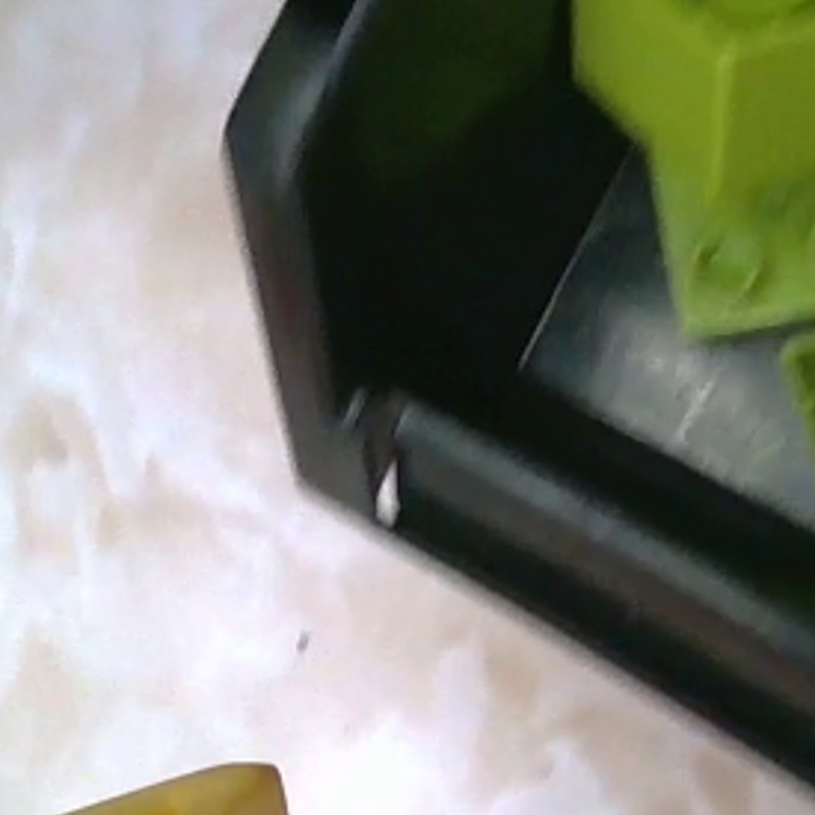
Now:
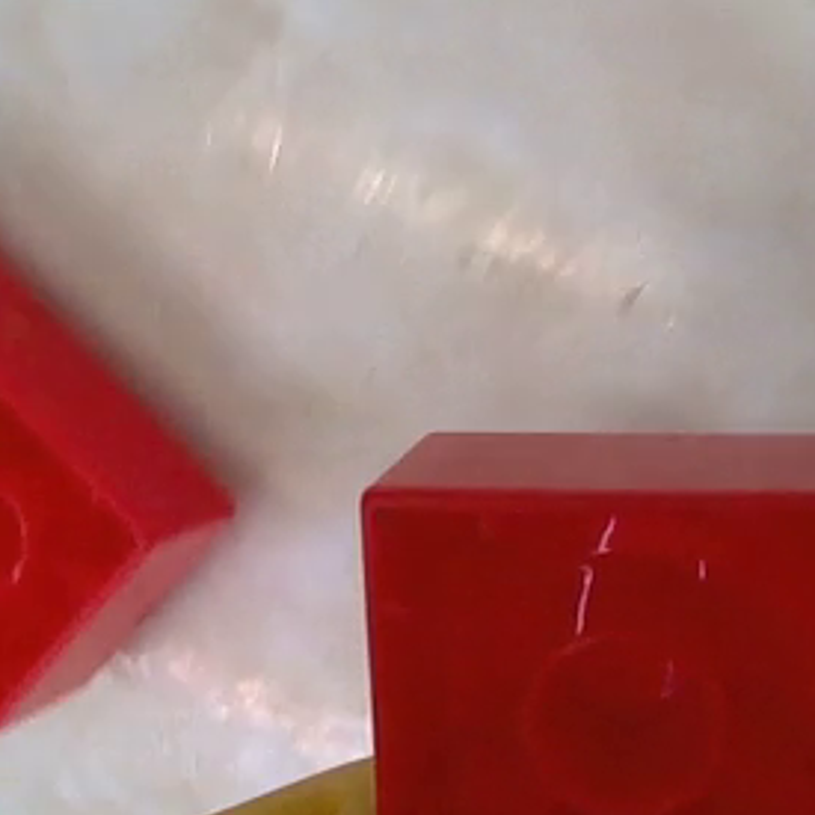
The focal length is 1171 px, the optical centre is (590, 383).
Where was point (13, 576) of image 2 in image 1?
out of view
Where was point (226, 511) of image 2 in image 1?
out of view
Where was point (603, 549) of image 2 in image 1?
out of view
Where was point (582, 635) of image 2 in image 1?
out of view
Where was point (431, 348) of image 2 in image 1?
out of view
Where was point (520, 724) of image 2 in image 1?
out of view
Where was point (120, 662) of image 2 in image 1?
out of view
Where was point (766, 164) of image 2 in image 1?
out of view
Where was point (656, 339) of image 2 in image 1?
out of view
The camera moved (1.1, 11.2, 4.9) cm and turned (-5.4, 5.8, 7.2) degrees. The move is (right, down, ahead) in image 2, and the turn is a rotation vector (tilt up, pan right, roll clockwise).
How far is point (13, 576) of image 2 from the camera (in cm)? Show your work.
In image 1: out of view, so can't triangulate
Estimated depth ≈ 12.4 cm
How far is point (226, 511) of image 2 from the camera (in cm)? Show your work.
In image 1: out of view, so can't triangulate
Estimated depth ≈ 13.7 cm
